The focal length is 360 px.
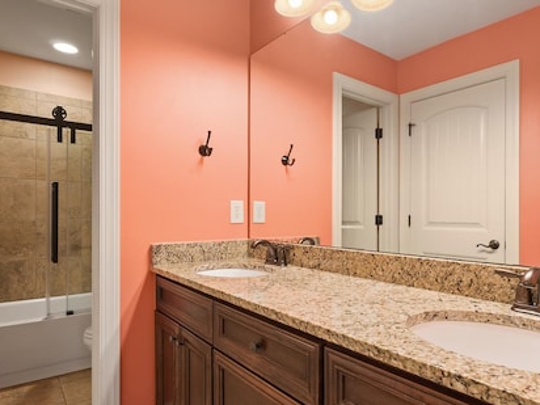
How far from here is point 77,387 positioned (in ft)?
7.64

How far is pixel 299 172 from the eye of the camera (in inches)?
74.0

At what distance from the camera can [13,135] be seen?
9.91 ft

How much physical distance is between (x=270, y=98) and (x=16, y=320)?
8.49 ft

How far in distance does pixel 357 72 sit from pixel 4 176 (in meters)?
2.89

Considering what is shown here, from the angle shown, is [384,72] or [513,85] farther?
[384,72]

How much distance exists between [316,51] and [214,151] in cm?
72

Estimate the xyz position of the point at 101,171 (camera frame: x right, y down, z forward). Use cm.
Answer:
(-73, -13, 162)

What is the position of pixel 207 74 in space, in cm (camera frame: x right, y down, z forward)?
(-32, -68, 196)

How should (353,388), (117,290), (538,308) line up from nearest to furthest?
(353,388)
(538,308)
(117,290)

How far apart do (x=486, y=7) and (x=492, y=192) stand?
0.56 metres

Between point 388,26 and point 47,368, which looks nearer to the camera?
point 388,26

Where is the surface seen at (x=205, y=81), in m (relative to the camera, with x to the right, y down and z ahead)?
(-0.34, -0.64, 1.94)

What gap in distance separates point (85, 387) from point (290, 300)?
2.03 meters

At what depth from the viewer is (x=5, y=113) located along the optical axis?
2780 millimetres

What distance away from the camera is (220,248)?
1935 mm

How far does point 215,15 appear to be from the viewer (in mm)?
2012

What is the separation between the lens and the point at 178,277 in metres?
1.46

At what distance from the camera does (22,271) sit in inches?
118

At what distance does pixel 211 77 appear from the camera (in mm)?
1968

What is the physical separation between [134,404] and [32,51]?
2.74 m

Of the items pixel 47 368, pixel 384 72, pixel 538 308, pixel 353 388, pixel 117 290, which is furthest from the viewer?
pixel 47 368
